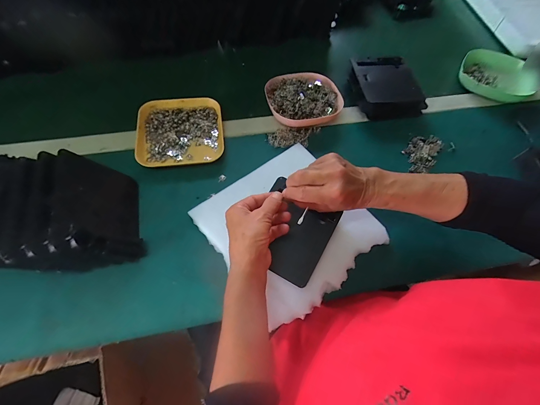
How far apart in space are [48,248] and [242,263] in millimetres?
214

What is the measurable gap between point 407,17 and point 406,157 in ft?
1.391

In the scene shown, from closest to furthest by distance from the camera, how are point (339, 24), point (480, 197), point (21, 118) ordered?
point (480, 197)
point (21, 118)
point (339, 24)

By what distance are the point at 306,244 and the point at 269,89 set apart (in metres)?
0.306

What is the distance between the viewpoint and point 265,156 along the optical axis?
1.540ft

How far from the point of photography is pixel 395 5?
0.678m

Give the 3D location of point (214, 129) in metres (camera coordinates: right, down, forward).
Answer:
(-0.099, -0.129, 0.482)

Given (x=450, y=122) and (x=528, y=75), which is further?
(x=528, y=75)

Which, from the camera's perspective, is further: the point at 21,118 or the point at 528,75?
the point at 528,75

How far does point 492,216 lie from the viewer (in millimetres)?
336

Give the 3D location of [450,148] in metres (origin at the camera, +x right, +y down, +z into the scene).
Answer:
(0.326, -0.096, 0.501)

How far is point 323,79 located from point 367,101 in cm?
10.2

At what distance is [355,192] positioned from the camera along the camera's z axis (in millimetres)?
340

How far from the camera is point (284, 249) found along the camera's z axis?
38.7 cm

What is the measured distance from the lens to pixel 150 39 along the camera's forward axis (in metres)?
0.533

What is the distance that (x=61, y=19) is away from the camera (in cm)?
47.2

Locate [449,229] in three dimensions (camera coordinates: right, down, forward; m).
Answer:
(0.251, 0.038, 0.384)

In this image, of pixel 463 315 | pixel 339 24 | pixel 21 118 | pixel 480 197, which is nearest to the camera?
pixel 463 315

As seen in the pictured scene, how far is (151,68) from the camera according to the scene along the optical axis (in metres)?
0.575

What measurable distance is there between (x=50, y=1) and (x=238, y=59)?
0.332 m

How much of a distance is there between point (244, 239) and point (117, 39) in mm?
499

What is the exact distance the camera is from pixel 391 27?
0.688 metres
